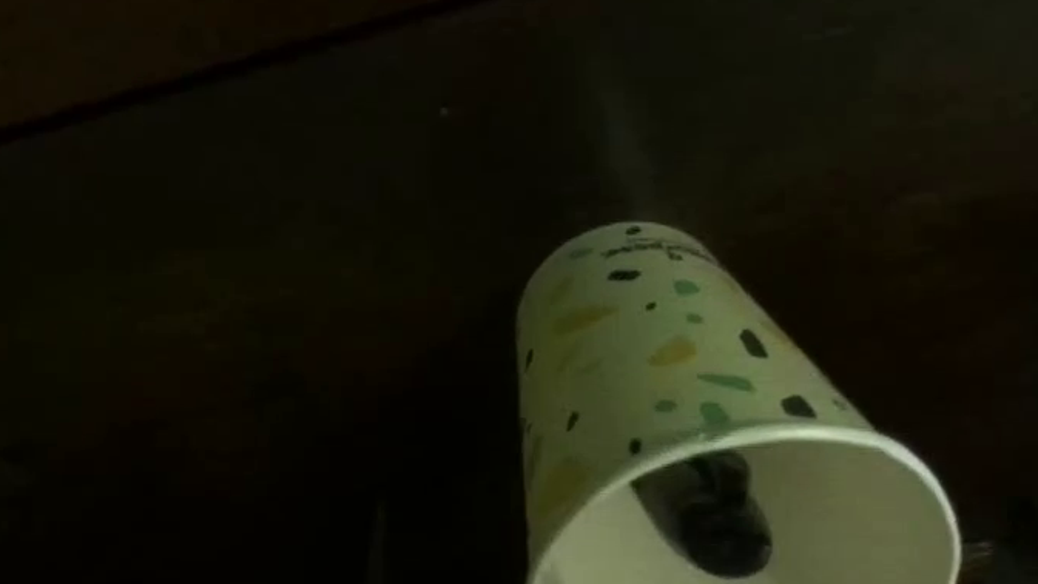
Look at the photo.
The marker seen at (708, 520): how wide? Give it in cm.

about 1.6 centimetres

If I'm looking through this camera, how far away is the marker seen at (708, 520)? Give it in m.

about 0.193 metres

